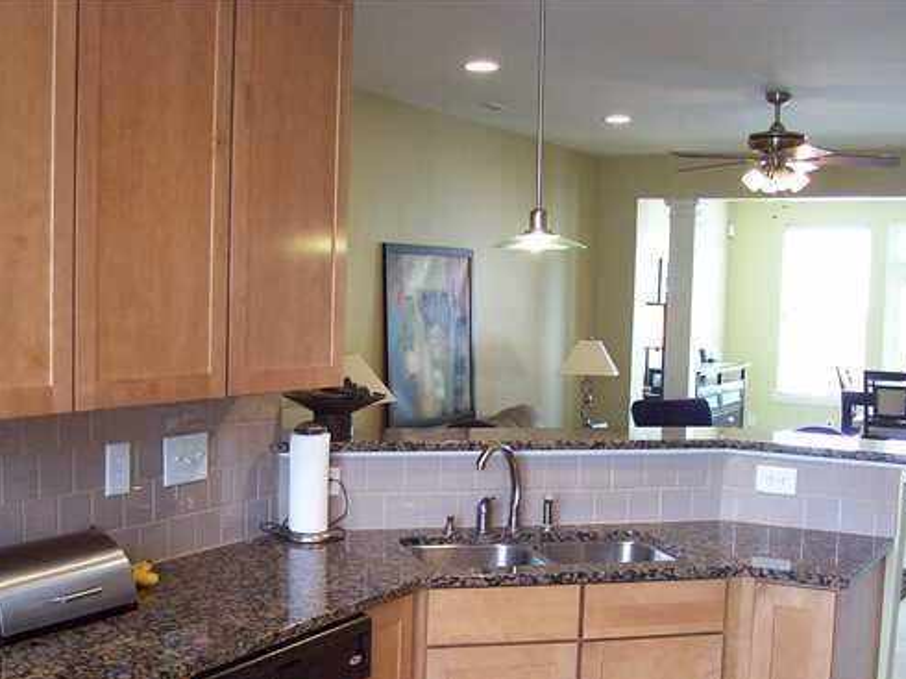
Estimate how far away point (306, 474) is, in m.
3.217
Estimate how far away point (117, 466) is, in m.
2.852
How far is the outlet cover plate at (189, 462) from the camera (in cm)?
305.5
